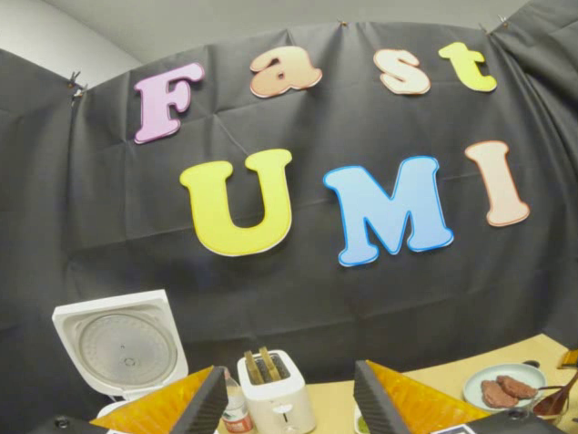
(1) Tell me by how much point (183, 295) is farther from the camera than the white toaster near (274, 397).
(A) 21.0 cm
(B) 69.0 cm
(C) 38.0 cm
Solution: C
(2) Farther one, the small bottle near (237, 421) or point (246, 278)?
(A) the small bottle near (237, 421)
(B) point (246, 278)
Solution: B
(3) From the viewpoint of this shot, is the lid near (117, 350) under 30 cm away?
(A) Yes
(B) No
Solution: B
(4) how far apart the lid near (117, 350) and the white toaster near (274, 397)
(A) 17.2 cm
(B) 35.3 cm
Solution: B
